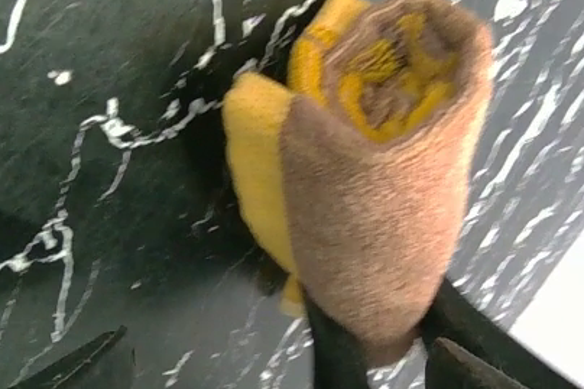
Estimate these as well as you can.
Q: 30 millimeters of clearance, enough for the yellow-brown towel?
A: no
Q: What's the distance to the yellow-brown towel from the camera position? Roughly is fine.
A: The yellow-brown towel sits about 136 millimeters away.
